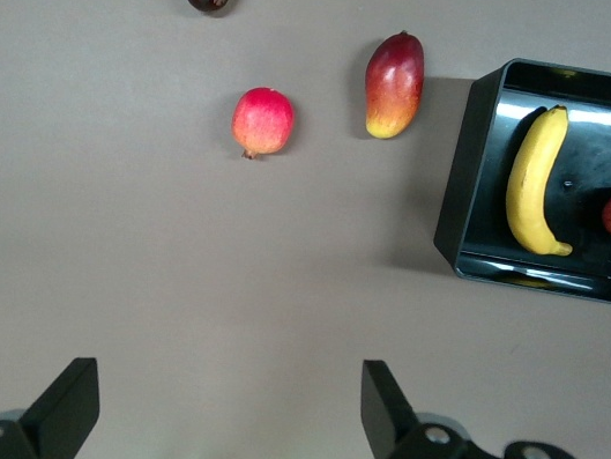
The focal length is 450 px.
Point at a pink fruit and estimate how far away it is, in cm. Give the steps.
Location: (262, 119)
Endpoints: (251, 89), (272, 151)
Apparent size = √((272 − 251)² + (151 − 89)²) = 65 px
True size ≈ 7.6 cm
Depth = focal length × true size / apparent size = 450 × 7.6 / 65 = 52.6 cm
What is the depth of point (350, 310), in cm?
62.6
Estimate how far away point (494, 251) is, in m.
0.60
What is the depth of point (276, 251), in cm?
61.6
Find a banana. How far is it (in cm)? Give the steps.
Location: (535, 157)
Endpoints: (535, 120), (540, 253)
Apparent size = √((540 − 535)² + (253 − 120)²) = 133 px
True size ≈ 16.7 cm
Depth = focal length × true size / apparent size = 450 × 16.7 / 133 = 56.5 cm
